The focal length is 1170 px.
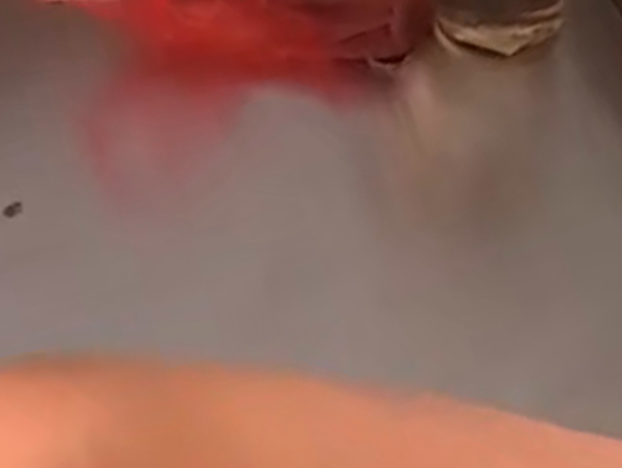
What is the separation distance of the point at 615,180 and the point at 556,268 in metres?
0.061

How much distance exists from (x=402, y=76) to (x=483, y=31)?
0.186ft

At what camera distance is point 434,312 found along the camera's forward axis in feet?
2.234

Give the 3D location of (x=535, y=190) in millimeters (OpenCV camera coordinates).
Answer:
(130, -25, 666)

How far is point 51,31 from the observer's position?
768 mm

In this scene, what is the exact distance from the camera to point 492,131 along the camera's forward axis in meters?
0.671

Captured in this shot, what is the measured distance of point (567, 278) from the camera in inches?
26.02

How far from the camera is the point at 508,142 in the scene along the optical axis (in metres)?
0.668

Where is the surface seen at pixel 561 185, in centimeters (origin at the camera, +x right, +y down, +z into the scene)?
(14.4, -2.8, 65.9)

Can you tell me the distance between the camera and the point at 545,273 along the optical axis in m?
0.665

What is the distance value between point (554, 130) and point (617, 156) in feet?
0.128

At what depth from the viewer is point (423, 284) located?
2.244 feet

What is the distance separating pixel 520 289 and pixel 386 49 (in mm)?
162

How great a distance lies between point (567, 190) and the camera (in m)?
0.658

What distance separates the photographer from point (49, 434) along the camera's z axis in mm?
315

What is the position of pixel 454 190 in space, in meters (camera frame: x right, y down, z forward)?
(0.084, -0.025, 0.677)
